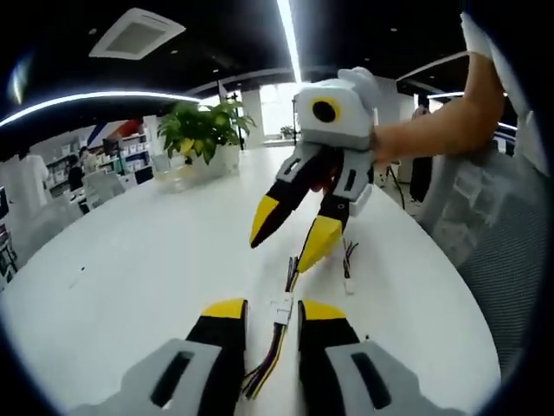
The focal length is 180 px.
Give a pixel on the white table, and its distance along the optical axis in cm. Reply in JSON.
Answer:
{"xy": [130, 286], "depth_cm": 17.3}

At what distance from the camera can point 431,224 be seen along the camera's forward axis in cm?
23.0

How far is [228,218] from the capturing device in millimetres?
337

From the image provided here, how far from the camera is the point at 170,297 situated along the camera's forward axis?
16.4cm

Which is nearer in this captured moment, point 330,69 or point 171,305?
point 171,305

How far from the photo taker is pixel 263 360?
0.104m

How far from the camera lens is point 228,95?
6.157ft

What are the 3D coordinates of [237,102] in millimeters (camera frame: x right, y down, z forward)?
(-142, -437, 603)

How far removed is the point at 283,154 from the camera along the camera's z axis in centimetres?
113.9

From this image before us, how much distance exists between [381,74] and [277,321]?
560.5 cm

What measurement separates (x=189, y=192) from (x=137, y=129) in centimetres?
592.4

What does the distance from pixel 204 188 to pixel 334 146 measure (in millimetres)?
486

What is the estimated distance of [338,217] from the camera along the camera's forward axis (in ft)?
0.461

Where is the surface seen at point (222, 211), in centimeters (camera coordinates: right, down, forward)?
(-10.7, -0.8, 37.0)

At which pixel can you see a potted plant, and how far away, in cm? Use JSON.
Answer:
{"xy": [203, 130], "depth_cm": 57.2}

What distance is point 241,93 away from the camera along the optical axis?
469.0cm

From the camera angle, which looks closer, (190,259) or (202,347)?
(202,347)

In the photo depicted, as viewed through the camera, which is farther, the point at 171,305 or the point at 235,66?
the point at 235,66

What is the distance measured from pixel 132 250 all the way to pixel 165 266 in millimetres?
108
